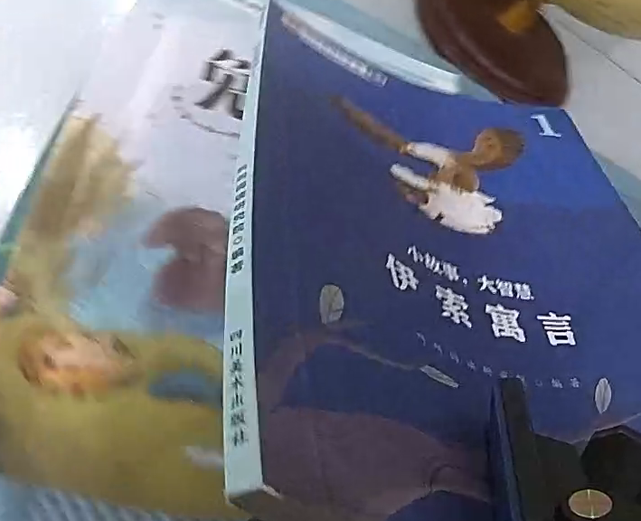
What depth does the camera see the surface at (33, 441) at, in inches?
5.5 in
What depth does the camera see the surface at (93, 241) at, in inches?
6.9 in
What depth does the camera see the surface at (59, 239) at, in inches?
6.6 in
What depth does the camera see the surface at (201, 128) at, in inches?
8.5 in
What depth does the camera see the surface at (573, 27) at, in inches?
17.5 in
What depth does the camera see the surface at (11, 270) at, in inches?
6.2 in
